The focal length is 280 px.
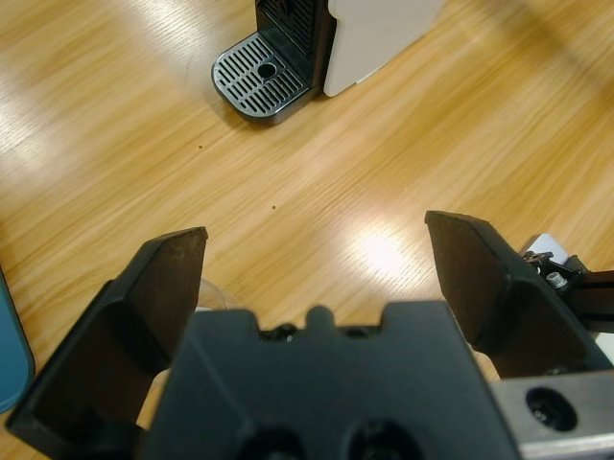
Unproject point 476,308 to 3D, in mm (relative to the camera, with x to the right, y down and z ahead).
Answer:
(49, 18, 86)

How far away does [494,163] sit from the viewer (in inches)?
13.15

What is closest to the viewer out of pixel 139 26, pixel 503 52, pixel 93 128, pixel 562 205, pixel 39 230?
pixel 39 230

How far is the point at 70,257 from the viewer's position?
0.26 meters

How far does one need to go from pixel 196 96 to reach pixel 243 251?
0.17 m

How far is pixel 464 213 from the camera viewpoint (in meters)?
0.32

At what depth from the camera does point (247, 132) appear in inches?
11.88

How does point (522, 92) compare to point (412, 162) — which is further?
point (522, 92)

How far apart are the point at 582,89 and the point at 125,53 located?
1.870 feet

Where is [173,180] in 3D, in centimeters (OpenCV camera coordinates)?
(-14.0, -6.8, 28.4)

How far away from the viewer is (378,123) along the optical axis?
32.4 centimetres

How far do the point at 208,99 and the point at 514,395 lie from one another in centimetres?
34.6

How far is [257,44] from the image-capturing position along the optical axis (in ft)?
0.95

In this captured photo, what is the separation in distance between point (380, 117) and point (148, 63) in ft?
0.84

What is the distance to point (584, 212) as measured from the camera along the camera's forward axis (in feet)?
1.11

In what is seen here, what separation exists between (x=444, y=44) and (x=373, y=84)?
11.6 centimetres

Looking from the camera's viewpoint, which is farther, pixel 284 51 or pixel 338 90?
pixel 338 90

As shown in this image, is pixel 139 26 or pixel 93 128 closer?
pixel 93 128

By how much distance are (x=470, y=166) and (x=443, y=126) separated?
0.183 feet

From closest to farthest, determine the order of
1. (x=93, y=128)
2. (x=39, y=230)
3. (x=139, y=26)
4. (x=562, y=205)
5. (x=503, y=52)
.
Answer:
(x=39, y=230)
(x=93, y=128)
(x=139, y=26)
(x=562, y=205)
(x=503, y=52)

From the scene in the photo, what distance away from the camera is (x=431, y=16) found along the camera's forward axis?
1.047 ft

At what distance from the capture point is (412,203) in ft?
1.03

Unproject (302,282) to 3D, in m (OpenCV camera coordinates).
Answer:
(-0.011, 0.034, 0.284)
